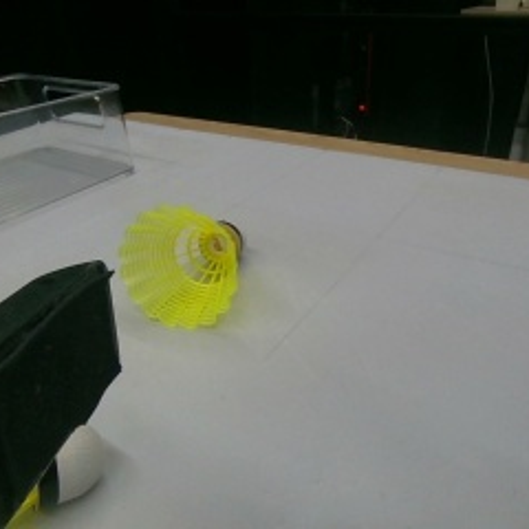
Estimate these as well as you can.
- I'm curious how wide the yellow shuttlecock seen at 181,247 is. Answer in inches.
- The width of the yellow shuttlecock seen at 181,247 is 2.4 in.
- the depth at the yellow shuttlecock seen at 181,247, in inches?
- From the viewpoint of this photo, the yellow shuttlecock seen at 181,247 is 10.0 in away.
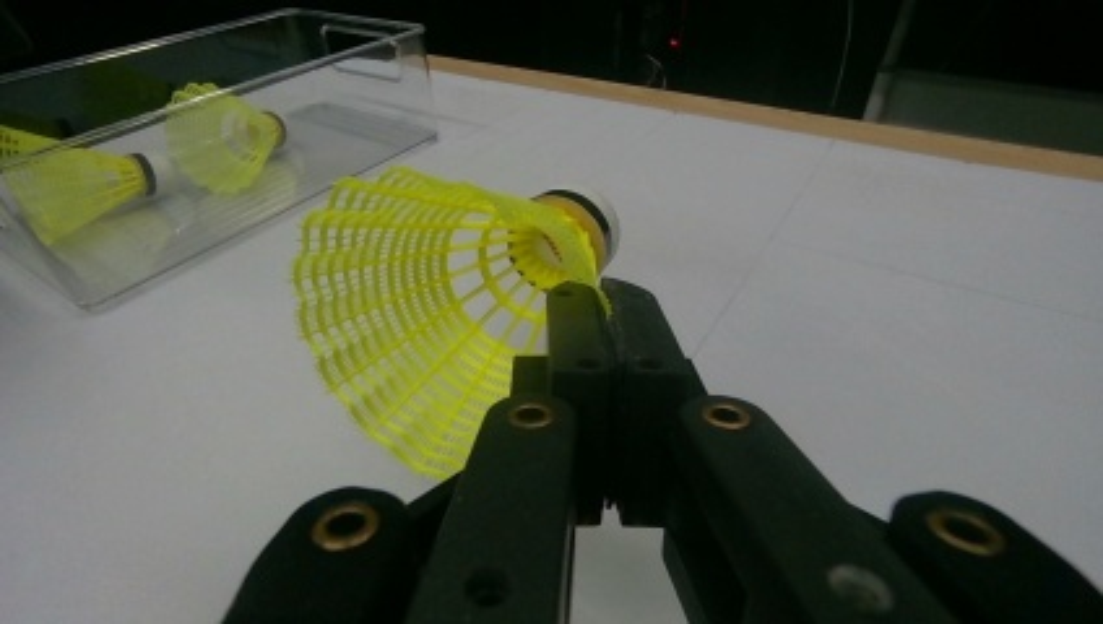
- the depth at the yellow shuttlecock seen at 225,136, in inches?
- From the viewpoint of this photo, the yellow shuttlecock seen at 225,136 is 11.3 in away.
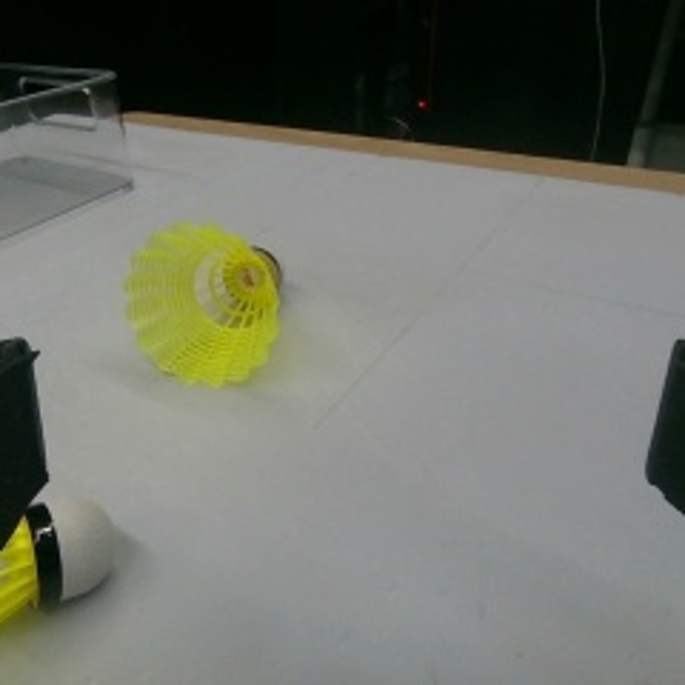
- the depth at the yellow shuttlecock seen at 204,281, in inches?
- From the viewpoint of this photo, the yellow shuttlecock seen at 204,281 is 9.9 in away.
